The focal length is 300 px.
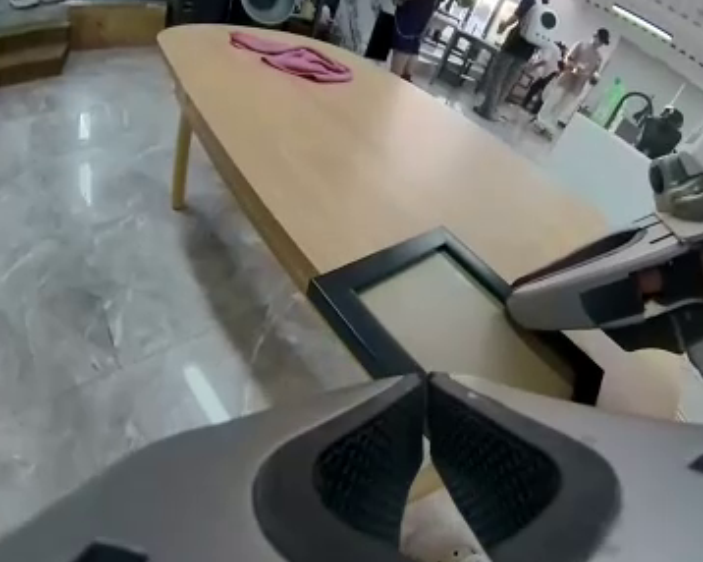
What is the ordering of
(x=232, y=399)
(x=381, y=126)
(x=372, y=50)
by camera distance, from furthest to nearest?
(x=372, y=50) > (x=232, y=399) > (x=381, y=126)

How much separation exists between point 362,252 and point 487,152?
1.138ft

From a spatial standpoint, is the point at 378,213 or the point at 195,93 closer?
the point at 378,213

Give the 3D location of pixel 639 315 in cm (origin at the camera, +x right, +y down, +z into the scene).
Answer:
(13.6, 2.3, 10.2)

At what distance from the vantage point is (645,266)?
0.093 m

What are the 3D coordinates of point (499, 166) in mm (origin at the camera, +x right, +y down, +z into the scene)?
(213, -166, 371)

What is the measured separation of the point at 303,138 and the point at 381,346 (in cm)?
21.3

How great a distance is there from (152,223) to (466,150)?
753 mm

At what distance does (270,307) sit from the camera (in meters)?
0.673

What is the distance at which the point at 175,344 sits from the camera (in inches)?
22.22

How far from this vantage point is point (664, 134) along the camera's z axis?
1.644 meters

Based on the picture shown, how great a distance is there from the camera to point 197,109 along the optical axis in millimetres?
249

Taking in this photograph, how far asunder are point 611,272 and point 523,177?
1.104 ft

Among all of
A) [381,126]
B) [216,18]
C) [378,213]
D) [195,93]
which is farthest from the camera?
[216,18]

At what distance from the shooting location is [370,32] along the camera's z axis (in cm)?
179.0

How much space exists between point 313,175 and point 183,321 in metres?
0.512

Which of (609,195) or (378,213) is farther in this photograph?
(609,195)

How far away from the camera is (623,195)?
0.685 metres

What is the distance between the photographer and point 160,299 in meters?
0.606

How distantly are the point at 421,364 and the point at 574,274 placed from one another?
91mm

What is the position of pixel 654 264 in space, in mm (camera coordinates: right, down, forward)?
(132, -2, 89)

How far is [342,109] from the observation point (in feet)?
1.106

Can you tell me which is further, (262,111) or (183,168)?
(183,168)
